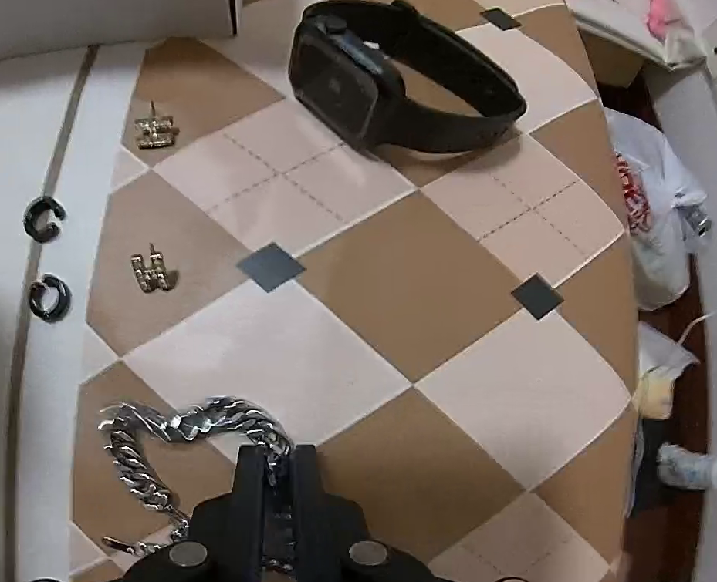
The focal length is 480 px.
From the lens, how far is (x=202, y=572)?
6.3 cm

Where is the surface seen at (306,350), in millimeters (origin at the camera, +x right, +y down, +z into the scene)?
(-15, 17, 131)

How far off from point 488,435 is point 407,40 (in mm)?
132

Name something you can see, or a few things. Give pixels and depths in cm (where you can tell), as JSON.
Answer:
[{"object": "thick silver chain bracelet", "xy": [156, 432]}, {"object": "table", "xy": [356, 294], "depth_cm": 13.7}, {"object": "black smartwatch", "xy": [396, 76], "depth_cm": 12.1}]

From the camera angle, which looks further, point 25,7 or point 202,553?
point 25,7

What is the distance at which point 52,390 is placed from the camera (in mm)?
117

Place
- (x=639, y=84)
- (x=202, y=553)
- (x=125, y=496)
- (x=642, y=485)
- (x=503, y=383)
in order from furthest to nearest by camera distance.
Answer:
(x=639, y=84)
(x=642, y=485)
(x=503, y=383)
(x=125, y=496)
(x=202, y=553)

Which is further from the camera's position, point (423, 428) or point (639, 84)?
point (639, 84)

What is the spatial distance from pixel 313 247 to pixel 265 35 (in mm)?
86

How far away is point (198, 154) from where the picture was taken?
0.140 meters

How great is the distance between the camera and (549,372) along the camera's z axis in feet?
0.465

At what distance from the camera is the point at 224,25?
0.146 m

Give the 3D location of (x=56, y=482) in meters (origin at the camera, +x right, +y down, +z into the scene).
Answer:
(-0.087, 0.055, 0.111)

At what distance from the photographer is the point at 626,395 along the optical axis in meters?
0.145

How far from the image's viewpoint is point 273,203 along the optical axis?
0.140m

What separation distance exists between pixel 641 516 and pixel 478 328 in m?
0.688

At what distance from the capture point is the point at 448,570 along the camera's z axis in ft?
0.406
